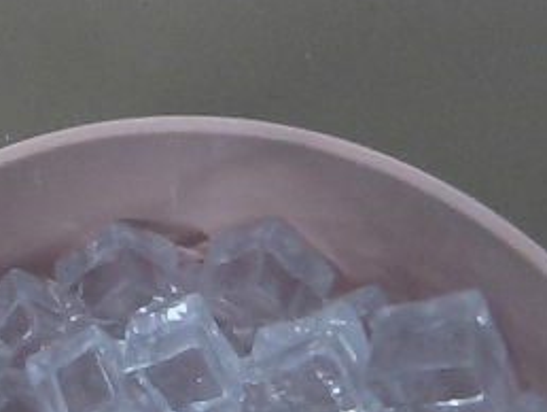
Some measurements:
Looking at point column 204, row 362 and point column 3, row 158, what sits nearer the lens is point column 3, row 158.
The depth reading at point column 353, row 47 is 292 mm.
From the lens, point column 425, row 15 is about 293 mm away.
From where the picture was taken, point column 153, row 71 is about 288 mm away.
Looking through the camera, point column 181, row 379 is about 216 mm away.
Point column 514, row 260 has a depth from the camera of 195 mm.
